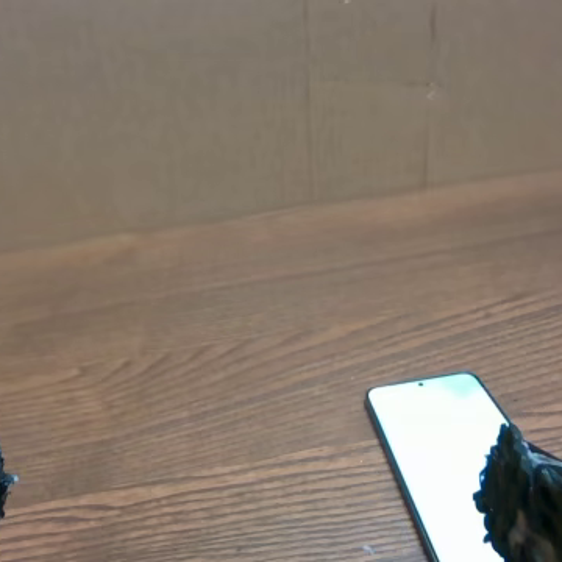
The along-axis distance from the fingertips to the phone works out to 17cm.
To reach the phone, the hand has to go right.
